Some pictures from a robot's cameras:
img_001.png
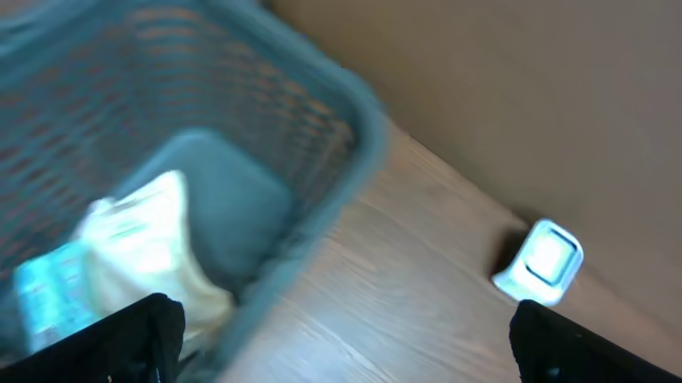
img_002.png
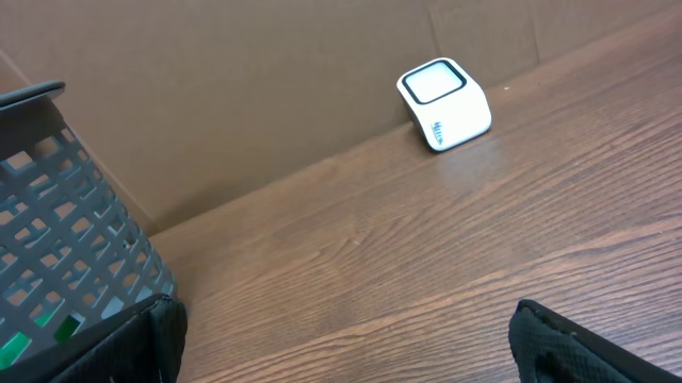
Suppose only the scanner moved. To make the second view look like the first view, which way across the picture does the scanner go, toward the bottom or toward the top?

Toward the bottom.

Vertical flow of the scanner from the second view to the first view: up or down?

Down.

